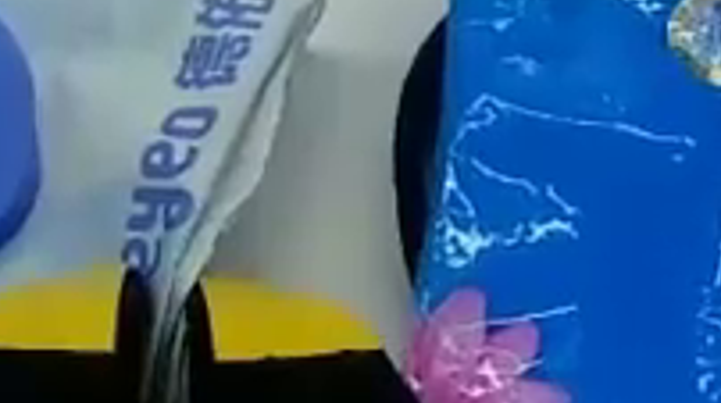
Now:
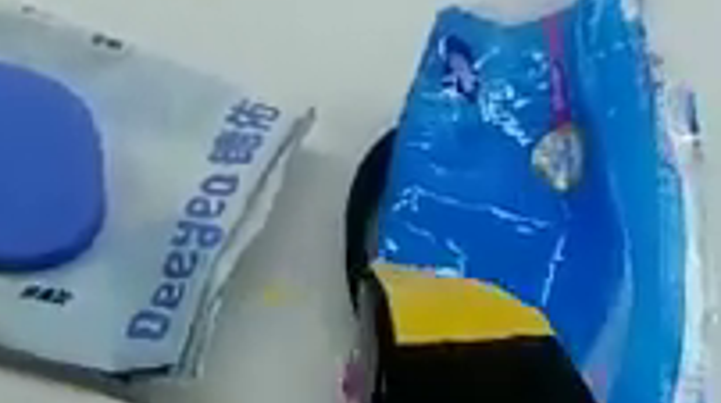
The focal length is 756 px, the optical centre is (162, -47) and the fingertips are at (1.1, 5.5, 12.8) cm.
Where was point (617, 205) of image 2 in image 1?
out of view
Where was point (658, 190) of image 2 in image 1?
out of view
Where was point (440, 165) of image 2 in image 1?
[527, 57]
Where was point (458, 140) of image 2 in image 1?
[550, 13]
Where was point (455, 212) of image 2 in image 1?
[555, 131]
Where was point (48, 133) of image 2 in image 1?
out of view
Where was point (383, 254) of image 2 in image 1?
[446, 208]
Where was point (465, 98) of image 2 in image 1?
out of view
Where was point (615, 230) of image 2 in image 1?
out of view
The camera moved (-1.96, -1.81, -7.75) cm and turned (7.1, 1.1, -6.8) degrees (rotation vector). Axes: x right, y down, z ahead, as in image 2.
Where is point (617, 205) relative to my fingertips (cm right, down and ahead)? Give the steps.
In image 1: out of view, so can't triangulate
Depth by eye ≈ 15.0 cm
Right of the camera ≈ 10.9 cm
Down from the camera ≈ 6.0 cm
Offset = (right, down, depth) − fingertips = (10.9, 6.0, 15.0) − (1.1, 5.5, 12.8) = (9.8, 0.5, 2.2) cm
Is that point where the fingertips would close? no
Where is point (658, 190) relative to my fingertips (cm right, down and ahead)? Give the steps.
In image 1: out of view, so can't triangulate
Depth by eye ≈ 14.7 cm
Right of the camera ≈ 12.0 cm
Down from the camera ≈ 5.7 cm
Offset = (right, down, depth) − fingertips = (12.0, 5.7, 14.7) − (1.1, 5.5, 12.8) = (10.9, 0.2, 1.9) cm
Is that point where the fingertips would close? no
